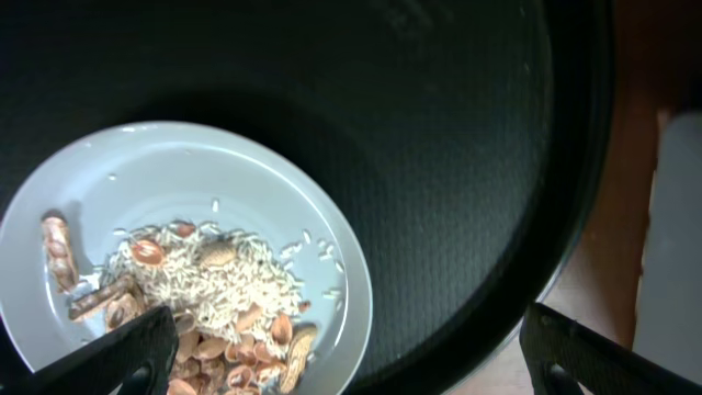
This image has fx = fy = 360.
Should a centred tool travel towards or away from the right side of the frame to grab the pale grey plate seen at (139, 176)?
away from
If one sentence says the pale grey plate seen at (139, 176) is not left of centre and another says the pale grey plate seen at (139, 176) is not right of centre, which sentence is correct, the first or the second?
the second
